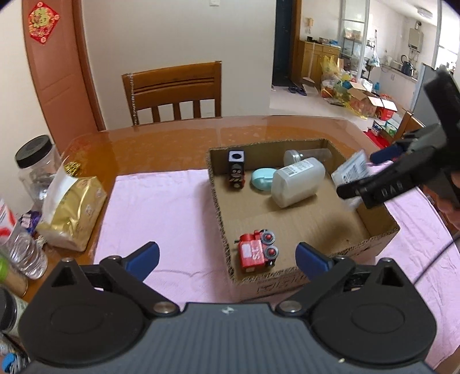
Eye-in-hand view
> Would the red toy car at (258,251) go between two walls 2 centimeters apart? True or false?
False.
> Which object has the greater depth, the cardboard box at (320,220) or the red toy car at (258,251)? Answer in a sentence.
I'd go with the cardboard box.
> Estimate the camera's range to the gold foil bag at (72,204). Tell me briefly.
29.0 centimeters.
